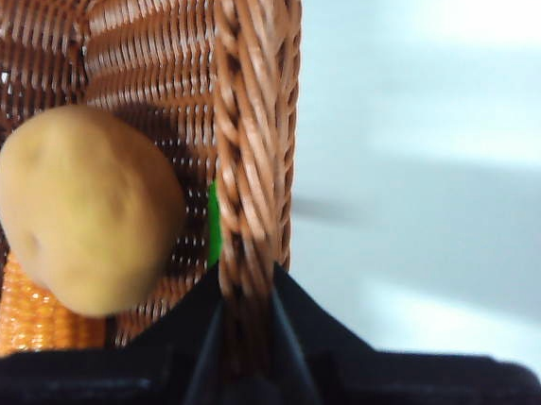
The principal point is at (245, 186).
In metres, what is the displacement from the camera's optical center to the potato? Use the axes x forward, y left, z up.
(0.143, 0.052, -0.006)
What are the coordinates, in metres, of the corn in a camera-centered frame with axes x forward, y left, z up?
(0.179, 0.089, -0.057)
